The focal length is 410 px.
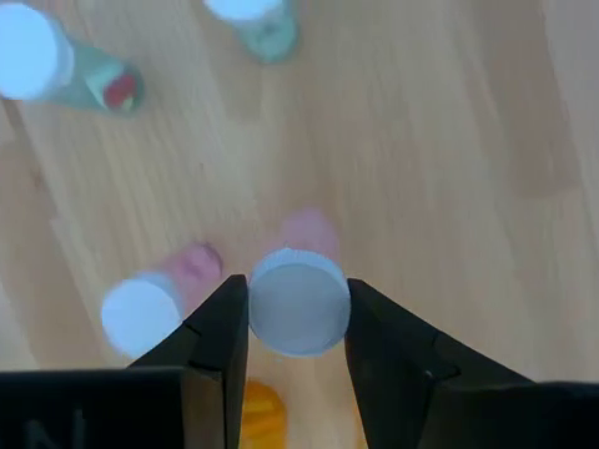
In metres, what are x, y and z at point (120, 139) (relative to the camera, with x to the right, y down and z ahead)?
(-0.080, -0.038, 0.174)

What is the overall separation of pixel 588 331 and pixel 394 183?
0.144 meters

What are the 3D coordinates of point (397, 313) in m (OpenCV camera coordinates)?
(0.019, 0.018, 0.082)

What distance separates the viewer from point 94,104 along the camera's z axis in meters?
0.154

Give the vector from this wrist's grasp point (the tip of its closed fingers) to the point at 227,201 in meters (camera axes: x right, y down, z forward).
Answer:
(-0.033, -0.030, 0.067)

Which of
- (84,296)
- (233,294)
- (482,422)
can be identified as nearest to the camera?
(482,422)

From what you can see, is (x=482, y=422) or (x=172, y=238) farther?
(x=172, y=238)

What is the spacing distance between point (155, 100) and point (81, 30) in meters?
0.044

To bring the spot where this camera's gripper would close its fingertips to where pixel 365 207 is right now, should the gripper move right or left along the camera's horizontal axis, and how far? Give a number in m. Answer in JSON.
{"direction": "right", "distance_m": 0.027}

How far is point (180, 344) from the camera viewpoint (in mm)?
67

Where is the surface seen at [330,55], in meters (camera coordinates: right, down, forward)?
(0.012, -0.068, 0.165)

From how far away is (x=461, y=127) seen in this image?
0.167 meters

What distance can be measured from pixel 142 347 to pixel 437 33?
0.158m

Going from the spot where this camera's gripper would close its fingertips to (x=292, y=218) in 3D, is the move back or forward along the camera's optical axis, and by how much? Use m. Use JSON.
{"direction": "forward", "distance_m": 0.067}

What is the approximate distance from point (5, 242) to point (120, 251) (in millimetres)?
106

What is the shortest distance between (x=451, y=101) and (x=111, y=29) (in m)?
0.145

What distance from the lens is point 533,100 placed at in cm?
20.6

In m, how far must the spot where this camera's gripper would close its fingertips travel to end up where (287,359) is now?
0.090

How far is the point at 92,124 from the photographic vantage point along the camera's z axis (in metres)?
0.173

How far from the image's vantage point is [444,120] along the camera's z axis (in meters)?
0.167

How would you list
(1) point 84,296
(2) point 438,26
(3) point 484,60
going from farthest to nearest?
(1) point 84,296 → (3) point 484,60 → (2) point 438,26

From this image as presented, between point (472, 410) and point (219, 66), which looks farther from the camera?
point (219, 66)

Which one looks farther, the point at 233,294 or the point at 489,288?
the point at 489,288

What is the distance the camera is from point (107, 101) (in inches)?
6.27

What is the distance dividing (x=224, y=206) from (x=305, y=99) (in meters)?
0.057

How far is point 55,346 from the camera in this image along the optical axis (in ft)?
0.788

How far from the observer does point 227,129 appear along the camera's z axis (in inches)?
6.73
